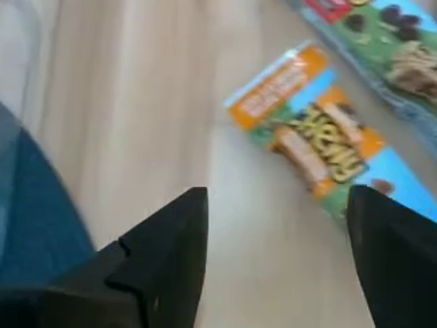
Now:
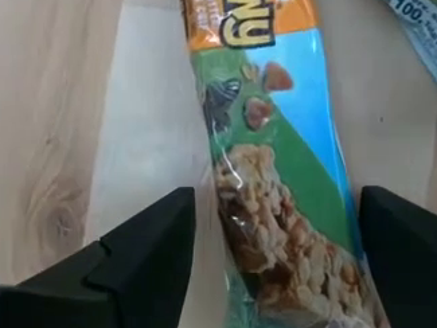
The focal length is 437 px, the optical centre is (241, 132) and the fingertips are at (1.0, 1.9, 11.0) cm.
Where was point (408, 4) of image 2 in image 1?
[408, 110]
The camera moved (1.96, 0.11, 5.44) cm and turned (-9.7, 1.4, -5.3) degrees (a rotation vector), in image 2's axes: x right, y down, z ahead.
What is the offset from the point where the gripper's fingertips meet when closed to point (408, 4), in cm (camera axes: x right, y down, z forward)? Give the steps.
In image 1: (408, 110)
Lens distortion: small
Corrected for the turn = (408, 110) rotated by (9.7, -1.4, 5.3) degrees = (404, 51)
Shift in y = 51 - 4 = 47 px
Pixels from centre = 51 - 132 = -81 px
Depth = (focal length * move down - pixels from centre * move ahead) / shift = (437 * 0.11 - (-81) * 5.44) / 47 = (48.07 - (-440.64)) / 47 = 488.71 / 47 = 10.4 cm
Right of the camera = (x - centre x) * depth / focal length = (408 - 241) * 10.4 / 437 = 4.0 cm
Down from the camera = (y - centre y) * depth / focal length = (4 - 132) * 10.4 / 437 = -3.0 cm
Offset = (right, down, depth) - fingertips = (4.0, -3.0, 10.4) - (1.0, 1.9, 11.0) = (3.0, -4.9, -0.6) cm
Between the fingers? no
